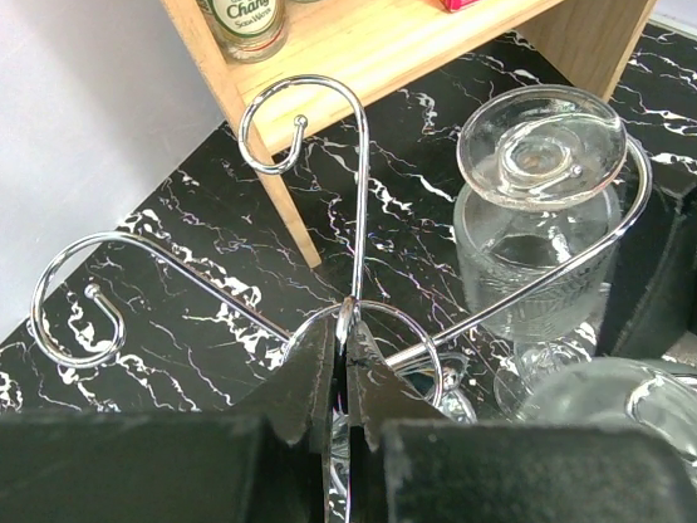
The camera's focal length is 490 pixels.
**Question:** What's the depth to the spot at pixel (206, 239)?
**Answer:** Roughly 58.3 cm

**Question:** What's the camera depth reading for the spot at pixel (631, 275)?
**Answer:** Roughly 18.8 cm

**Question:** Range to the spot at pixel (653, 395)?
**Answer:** Roughly 15.1 cm

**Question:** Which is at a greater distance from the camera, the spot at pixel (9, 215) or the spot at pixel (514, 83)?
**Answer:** The spot at pixel (514, 83)

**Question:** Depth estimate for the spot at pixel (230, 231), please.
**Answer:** Roughly 58.2 cm

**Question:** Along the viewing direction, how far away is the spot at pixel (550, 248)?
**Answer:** Roughly 17.9 cm

